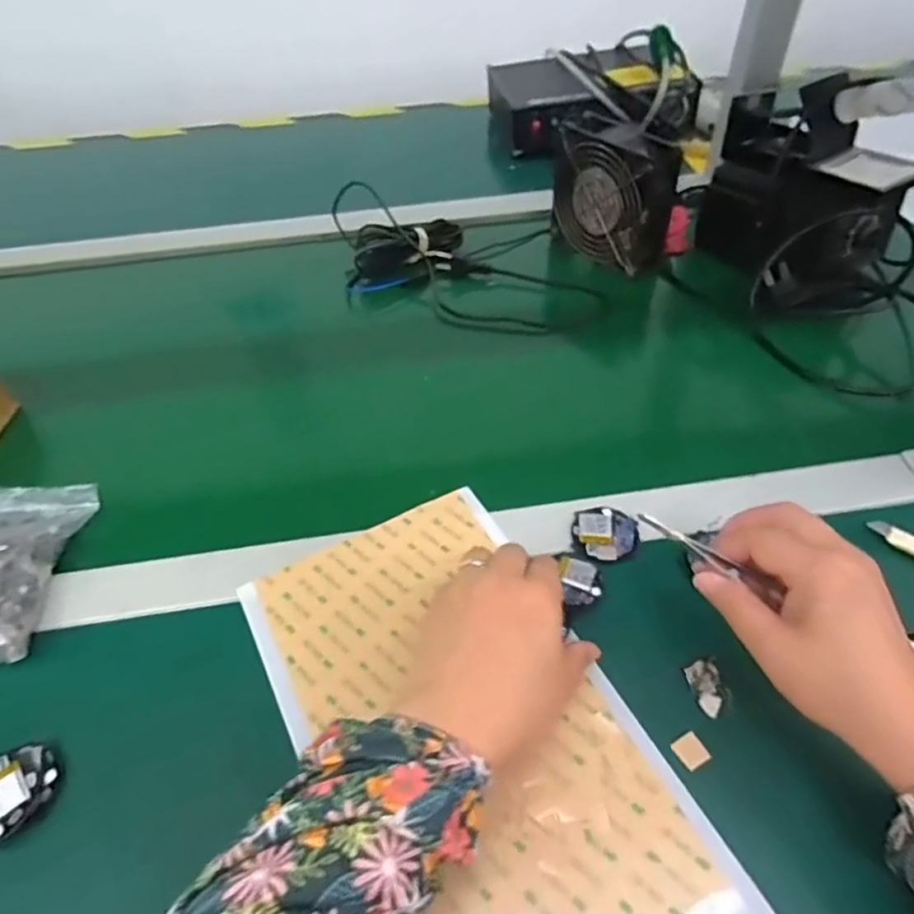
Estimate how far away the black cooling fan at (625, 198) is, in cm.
62.9
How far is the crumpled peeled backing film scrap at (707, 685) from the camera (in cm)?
36.4
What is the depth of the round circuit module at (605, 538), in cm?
42.9
